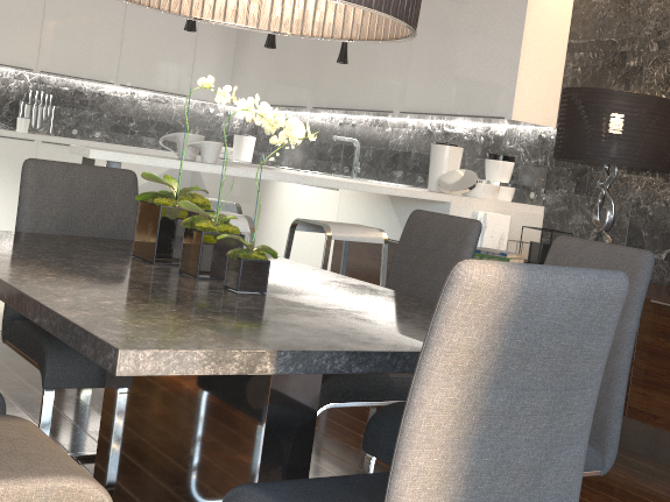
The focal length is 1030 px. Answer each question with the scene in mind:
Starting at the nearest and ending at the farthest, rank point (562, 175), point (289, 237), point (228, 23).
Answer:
point (228, 23) → point (289, 237) → point (562, 175)

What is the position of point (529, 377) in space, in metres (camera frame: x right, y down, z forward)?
(0.30, 0.20, 1.57)

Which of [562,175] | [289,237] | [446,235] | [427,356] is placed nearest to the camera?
[427,356]

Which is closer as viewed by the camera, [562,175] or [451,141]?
[562,175]

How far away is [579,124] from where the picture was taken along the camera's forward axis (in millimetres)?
4896

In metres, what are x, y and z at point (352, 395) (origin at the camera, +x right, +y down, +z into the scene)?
(0.05, 0.41, 2.94)

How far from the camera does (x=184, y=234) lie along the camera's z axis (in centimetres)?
256

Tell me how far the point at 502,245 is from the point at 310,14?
11.2 feet

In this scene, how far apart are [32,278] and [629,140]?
3.37m

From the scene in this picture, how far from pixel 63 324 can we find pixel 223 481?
644 millimetres

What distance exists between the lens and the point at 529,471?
63.9 inches

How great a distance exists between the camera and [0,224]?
7774 mm

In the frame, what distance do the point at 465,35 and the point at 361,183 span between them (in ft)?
4.66

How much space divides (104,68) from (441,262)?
5666 mm

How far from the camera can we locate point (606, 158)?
481cm

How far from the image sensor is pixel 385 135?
737 cm

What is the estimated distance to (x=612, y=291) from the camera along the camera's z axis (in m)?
1.60

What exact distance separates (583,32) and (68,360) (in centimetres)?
389

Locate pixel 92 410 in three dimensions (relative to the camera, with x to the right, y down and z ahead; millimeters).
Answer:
(-931, 617, 4145)

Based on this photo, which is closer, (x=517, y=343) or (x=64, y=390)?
(x=517, y=343)

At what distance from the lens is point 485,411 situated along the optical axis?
154 cm

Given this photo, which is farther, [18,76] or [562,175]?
[18,76]

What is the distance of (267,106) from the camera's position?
8.49 ft
